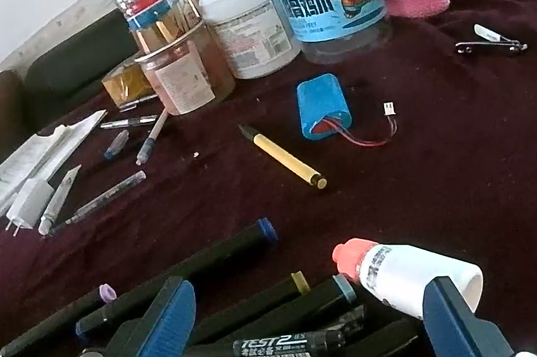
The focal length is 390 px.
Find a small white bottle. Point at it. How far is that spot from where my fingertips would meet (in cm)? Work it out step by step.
Where the fingertips would meet: at (307, 291), depth: about 12.9 cm
Small white bottle: at (395, 274), depth: about 14.8 cm
Ahead = object depth - fingertip depth = 14.8 - 12.9 = 1.9 cm
Right of the fingertips: about 3.5 cm
Down from the fingertips: about -0.1 cm
Total distance = sqrt(ahead^2 + right^2 + down^2) = sqrt(1.9^2 + 3.5^2 + (-0.1)^2) = 4.0 cm
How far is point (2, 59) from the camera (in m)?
1.475
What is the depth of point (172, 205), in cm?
28.4
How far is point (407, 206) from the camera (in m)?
0.203
